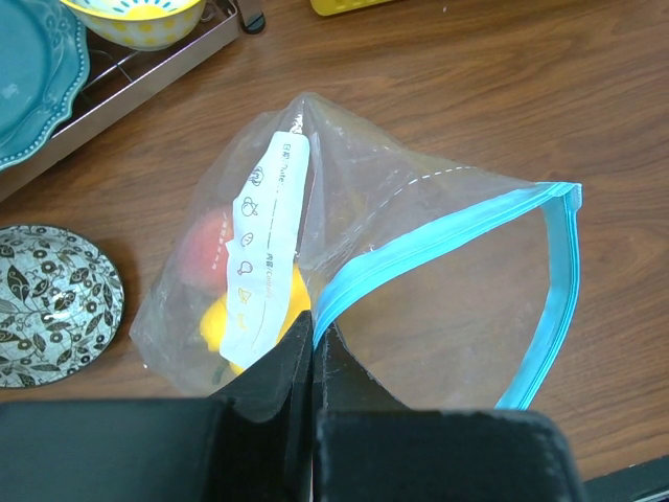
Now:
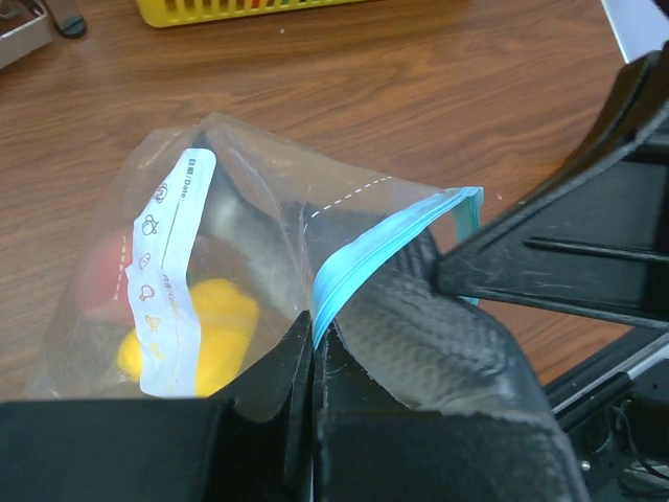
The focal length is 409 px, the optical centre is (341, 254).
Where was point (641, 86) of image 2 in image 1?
moved
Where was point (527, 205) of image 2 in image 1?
moved
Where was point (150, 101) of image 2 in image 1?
[314, 87]
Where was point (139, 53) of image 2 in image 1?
[307, 42]
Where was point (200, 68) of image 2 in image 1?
[361, 53]
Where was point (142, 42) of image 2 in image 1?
[310, 31]
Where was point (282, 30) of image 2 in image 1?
[445, 9]
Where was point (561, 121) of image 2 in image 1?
out of view
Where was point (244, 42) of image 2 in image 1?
[405, 24]
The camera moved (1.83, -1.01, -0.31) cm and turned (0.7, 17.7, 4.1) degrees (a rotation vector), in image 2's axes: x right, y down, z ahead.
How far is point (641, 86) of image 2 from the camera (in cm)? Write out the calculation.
Match in image 1: it moved, so can't triangulate
Estimated depth ≈ 15.3 cm
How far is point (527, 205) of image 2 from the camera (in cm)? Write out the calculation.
Match in image 1: it moved, so can't triangulate
Estimated depth ≈ 15.1 cm
